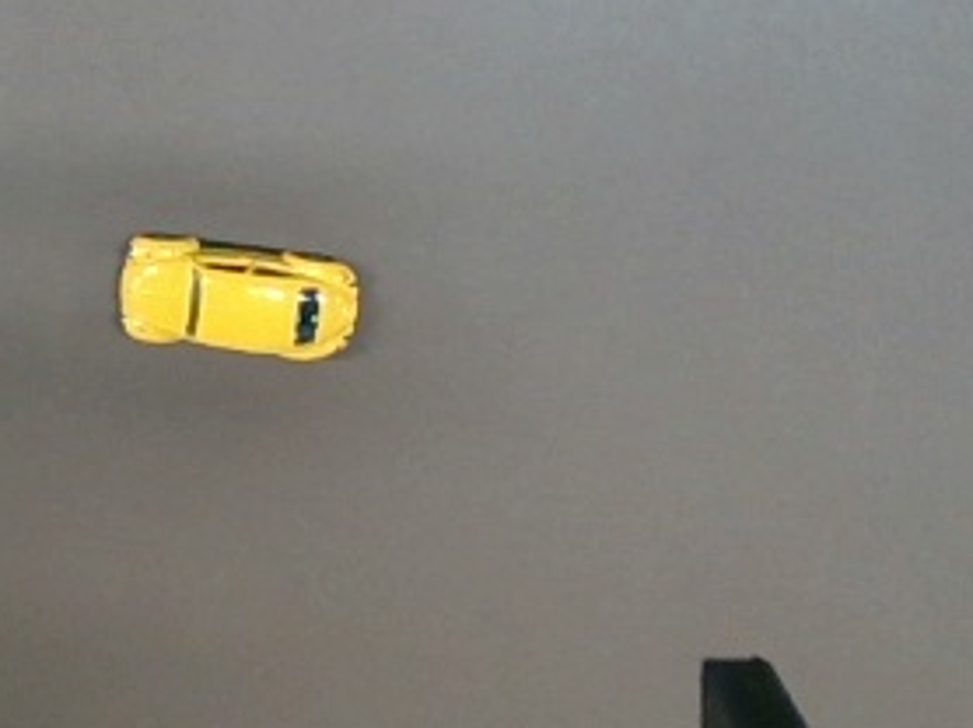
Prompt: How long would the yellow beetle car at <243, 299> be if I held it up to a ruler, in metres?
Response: 0.103 m

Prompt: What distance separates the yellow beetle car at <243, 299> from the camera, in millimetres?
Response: 578 mm

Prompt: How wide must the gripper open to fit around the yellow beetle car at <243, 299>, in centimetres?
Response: 4.4 cm

